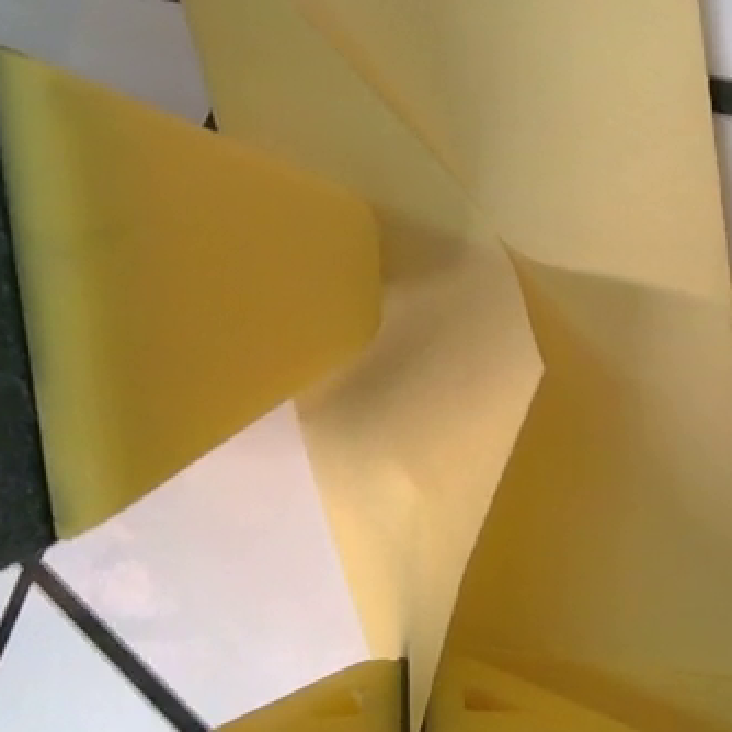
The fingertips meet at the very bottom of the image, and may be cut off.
The forward distance from the fingertips along the tool axis to the pale yellow paper at 408,435 is 0.9 inches.
Pointing the TCP at the pale yellow paper at 408,435 means moving it in the image up.
